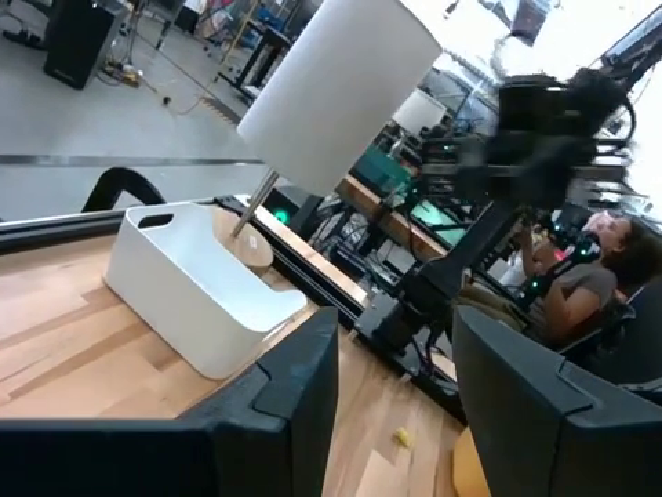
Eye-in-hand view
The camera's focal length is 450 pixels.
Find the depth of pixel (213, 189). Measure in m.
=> 3.239
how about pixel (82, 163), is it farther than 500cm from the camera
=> No
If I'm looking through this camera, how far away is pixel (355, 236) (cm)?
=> 303.7
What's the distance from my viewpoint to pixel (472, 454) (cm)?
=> 54.2
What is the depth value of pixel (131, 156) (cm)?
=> 289.0
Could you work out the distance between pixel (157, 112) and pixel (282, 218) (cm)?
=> 217.6
